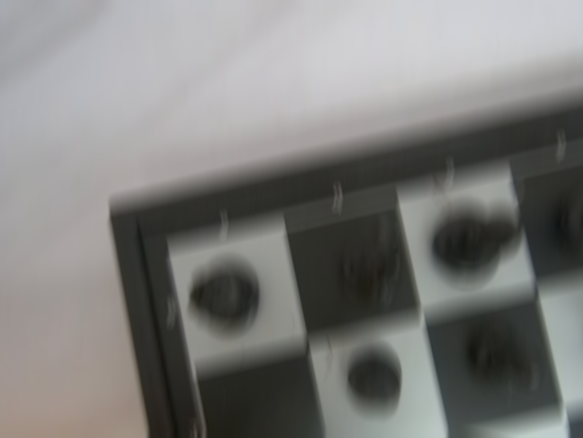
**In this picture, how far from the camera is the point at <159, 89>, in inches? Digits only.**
6.6

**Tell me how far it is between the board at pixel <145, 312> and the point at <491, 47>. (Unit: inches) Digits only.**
5.8

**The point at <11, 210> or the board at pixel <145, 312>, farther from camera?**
point at <11, 210>

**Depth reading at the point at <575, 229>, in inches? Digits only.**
4.9

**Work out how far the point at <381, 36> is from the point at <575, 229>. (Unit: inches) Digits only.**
3.6

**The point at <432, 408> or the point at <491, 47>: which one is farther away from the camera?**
point at <491, 47>

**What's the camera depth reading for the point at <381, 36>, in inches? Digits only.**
6.6

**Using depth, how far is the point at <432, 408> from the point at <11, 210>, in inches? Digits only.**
6.1

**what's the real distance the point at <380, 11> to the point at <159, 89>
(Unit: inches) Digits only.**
3.3

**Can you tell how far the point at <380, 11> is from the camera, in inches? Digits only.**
6.6

